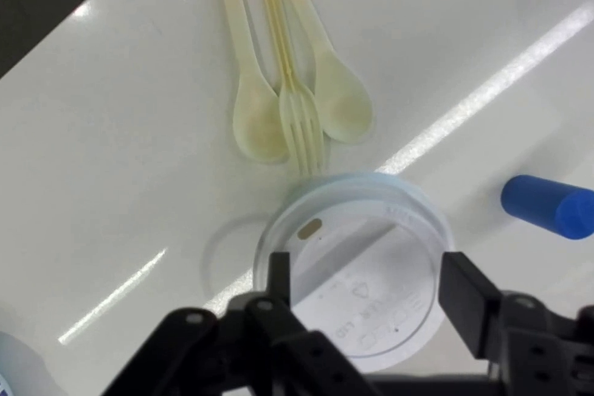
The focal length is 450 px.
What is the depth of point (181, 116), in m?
0.284
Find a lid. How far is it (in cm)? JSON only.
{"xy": [361, 230], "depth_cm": 17.4}
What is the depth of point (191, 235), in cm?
30.3
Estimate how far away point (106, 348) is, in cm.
32.0
